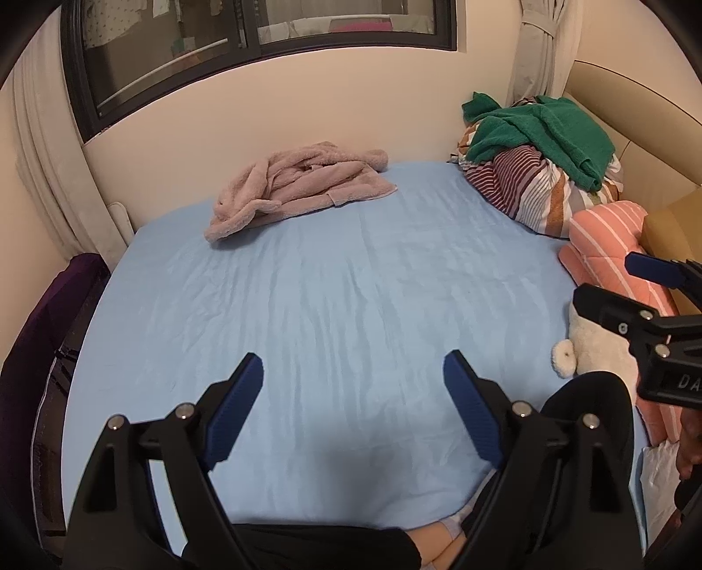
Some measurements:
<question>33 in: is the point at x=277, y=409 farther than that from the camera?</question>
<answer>No.</answer>
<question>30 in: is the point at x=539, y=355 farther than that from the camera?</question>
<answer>No.</answer>
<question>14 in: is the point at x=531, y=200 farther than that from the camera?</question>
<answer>Yes.</answer>
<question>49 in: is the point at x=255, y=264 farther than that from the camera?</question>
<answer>No.</answer>
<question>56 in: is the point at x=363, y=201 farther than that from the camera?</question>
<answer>No.</answer>
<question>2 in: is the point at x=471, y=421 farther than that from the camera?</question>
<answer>Yes.</answer>
